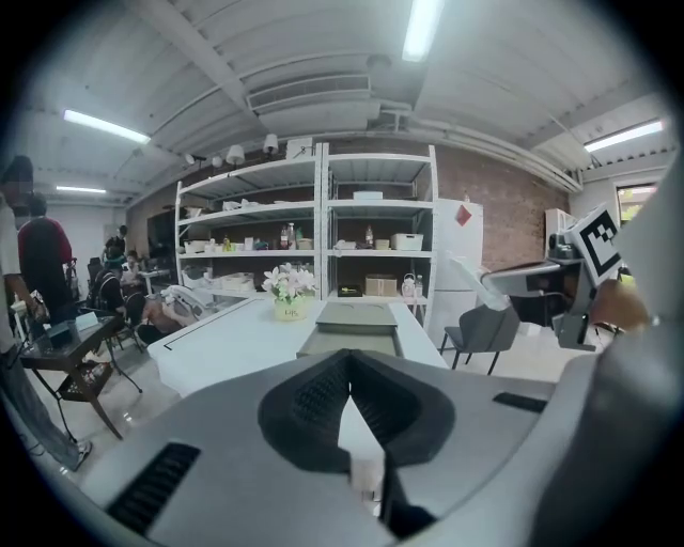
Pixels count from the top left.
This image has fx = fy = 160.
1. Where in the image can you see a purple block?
I can't answer that: there isn't a purple block in the photo.
2. Where in the image do you see any box, and how far from the camera (in m)?
x=352, y=341, 0.43 metres
